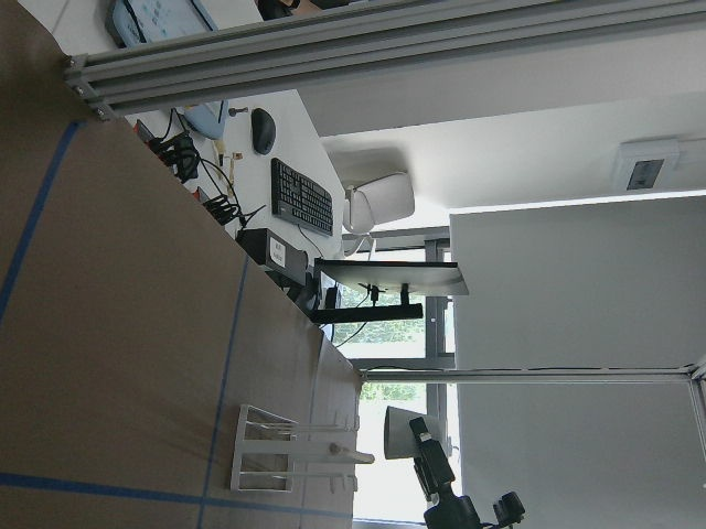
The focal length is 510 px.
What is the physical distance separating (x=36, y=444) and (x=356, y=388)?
110.3cm

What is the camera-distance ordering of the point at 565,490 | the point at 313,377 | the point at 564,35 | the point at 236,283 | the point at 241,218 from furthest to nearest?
the point at 565,490
the point at 313,377
the point at 241,218
the point at 236,283
the point at 564,35

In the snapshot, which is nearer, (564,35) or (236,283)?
(564,35)

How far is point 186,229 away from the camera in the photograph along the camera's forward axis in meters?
0.73

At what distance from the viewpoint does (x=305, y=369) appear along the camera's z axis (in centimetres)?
113.4

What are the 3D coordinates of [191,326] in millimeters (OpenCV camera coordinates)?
(-229, 84, 725)

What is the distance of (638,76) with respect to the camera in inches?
84.55

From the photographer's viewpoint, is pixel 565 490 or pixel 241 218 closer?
pixel 241 218

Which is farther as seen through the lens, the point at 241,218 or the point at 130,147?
the point at 241,218

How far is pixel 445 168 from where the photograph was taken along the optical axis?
262.2 centimetres

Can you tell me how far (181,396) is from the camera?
693 millimetres

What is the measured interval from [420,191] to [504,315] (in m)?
0.81

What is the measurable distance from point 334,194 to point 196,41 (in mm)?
1298

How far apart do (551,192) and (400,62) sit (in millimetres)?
2515

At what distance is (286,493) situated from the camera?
0.99 m

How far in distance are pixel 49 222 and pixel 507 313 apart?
2499 millimetres

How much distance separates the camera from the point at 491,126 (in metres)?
2.33

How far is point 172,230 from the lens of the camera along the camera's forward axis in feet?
2.28

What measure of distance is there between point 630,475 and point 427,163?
1.72 m

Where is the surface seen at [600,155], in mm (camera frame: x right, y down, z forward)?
(1189, -538, 2467)

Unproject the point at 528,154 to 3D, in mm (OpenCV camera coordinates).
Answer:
(850, -547, 2487)

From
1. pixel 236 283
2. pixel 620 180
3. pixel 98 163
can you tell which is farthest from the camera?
pixel 620 180

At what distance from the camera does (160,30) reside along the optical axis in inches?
32.20
